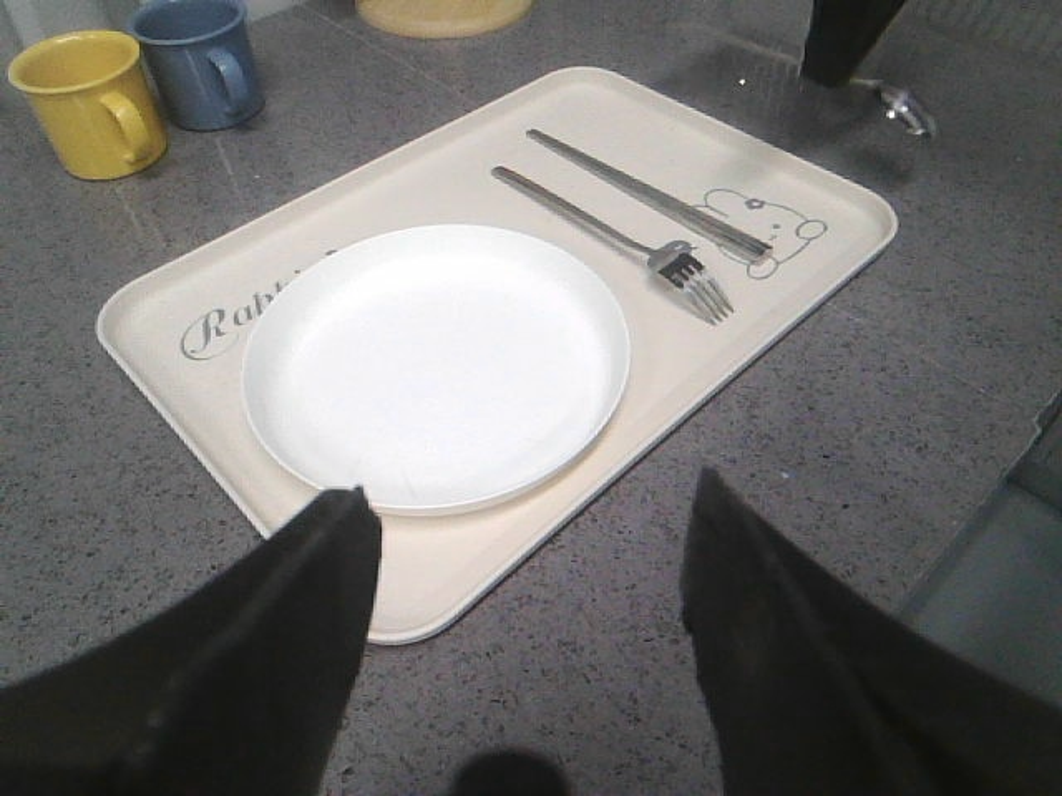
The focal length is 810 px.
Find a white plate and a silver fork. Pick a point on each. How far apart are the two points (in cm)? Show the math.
White plate: at (437, 365), depth ≈ 40.3 cm
Silver fork: at (669, 261), depth ≈ 43.7 cm
Difference across the image ≈ 13.3 cm
Depth difference = 43.7 - 40.3 = 3.4 cm
Distance = sqrt(difference across the image^2 + depth difference^2) = sqrt(13.3^2 + 3.4^2) = 13.7 cm
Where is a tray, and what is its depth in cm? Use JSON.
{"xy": [175, 327], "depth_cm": 42.9}
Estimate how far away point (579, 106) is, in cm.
57.0
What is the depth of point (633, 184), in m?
0.503
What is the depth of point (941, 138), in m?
0.534
